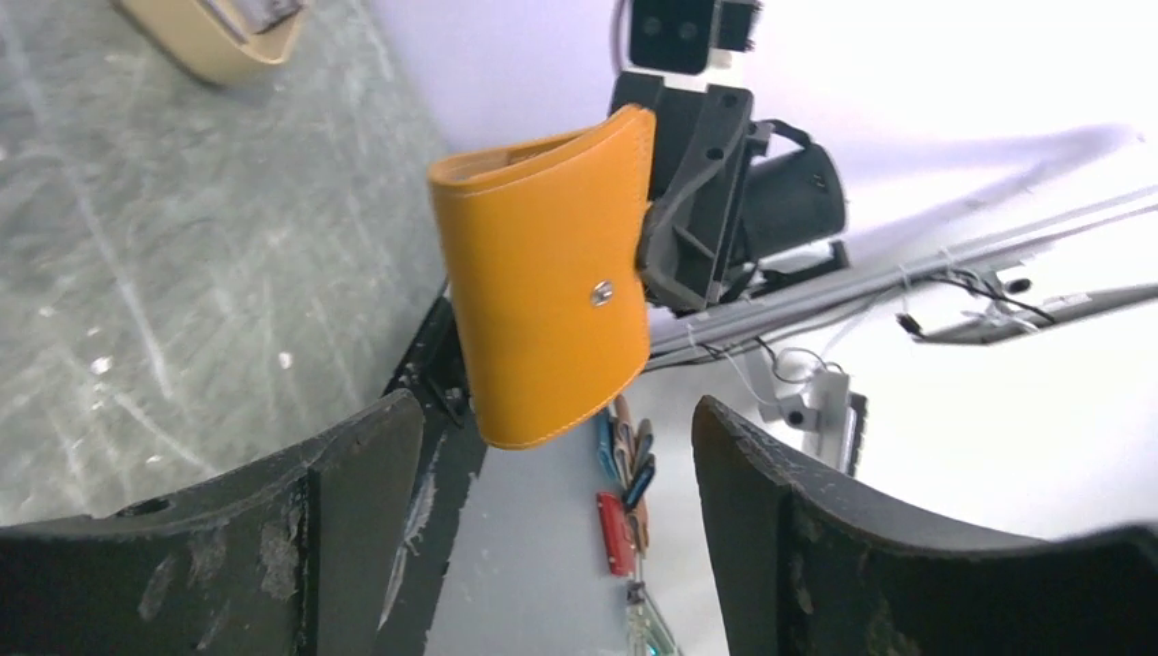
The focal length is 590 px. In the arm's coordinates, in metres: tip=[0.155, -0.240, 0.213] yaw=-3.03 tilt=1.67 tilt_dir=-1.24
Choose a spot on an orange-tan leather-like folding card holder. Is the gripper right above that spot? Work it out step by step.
Orange-tan leather-like folding card holder: pixel (541, 201)
Where the gripper would land: (10, 582)
Offset right in the picture ≈ -0.035 m (as if seen from straight overhead; perspective puts the point's pixel right of the landing spot)
Offset up in the picture ≈ 0.038 m
Picture right, in the arm's axes = (cos(yaw), sin(yaw)) = (cos(-3.03), sin(-3.03)) = (-0.994, -0.111)
Picture up, in the arm's axes = (-sin(yaw), cos(yaw)) = (0.111, -0.994)
Move = offset right · picture right + offset up · picture up = -0.035 · (-0.994, -0.111) + 0.038 · (0.111, -0.994) = (0.039, -0.034) m
Target = tip + move = (0.155, -0.240) + (0.039, -0.034) = (0.194, -0.274) m
Length of the move = √(0.039² + (-0.034)²) = 0.052 m
Lined up (within 0.02 m)? 0.052 ≥ 0.02, so no
